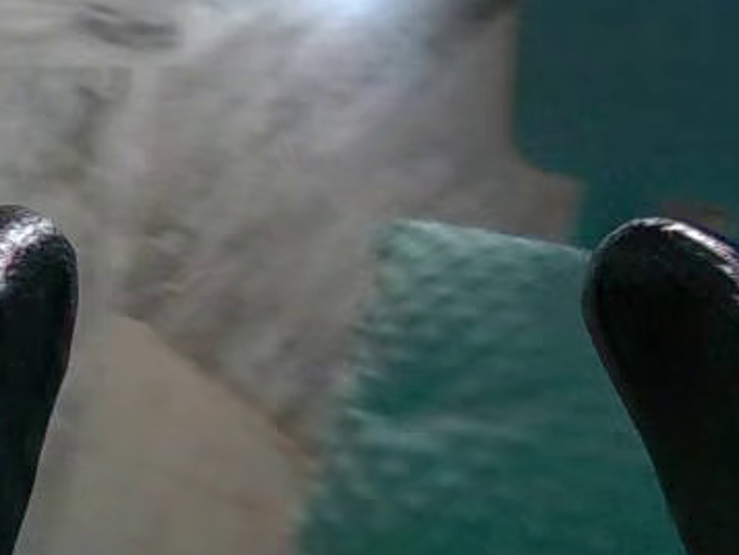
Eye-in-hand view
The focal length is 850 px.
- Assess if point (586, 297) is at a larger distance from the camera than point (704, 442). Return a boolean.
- True
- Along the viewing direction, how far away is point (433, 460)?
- Point (433, 460) sits about 16.9 inches away.
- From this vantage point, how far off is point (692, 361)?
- 3.5 inches from the camera.
